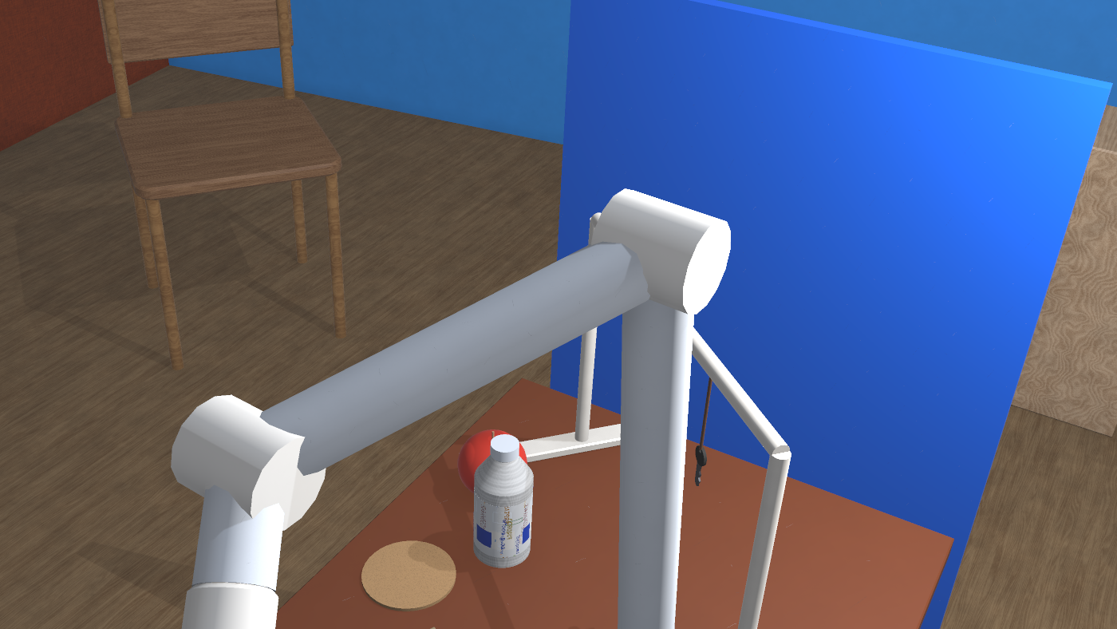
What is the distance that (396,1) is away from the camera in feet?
12.40

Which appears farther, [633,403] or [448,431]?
[448,431]

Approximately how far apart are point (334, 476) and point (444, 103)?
6.013 feet

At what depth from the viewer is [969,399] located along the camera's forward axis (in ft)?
4.50

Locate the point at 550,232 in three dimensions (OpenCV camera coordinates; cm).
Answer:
(-2.4, -23.0, 330.7)

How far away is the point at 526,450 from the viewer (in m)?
1.42

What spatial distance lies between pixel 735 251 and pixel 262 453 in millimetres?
909

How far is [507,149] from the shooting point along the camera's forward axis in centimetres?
376.4

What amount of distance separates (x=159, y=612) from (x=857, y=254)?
1392mm

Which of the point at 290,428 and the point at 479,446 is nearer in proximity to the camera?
the point at 290,428

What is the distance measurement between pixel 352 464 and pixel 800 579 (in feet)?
4.38

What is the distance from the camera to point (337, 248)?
8.795 ft

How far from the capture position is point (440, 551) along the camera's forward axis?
1.28 meters

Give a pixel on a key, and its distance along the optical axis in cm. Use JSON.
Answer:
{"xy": [700, 462], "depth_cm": 111.3}

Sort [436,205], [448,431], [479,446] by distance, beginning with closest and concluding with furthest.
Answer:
[479,446] < [448,431] < [436,205]

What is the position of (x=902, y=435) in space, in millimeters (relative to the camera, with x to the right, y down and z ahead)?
(422, 148, 1439)

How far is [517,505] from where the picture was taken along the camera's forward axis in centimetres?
122.9

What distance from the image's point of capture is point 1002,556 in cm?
228.2
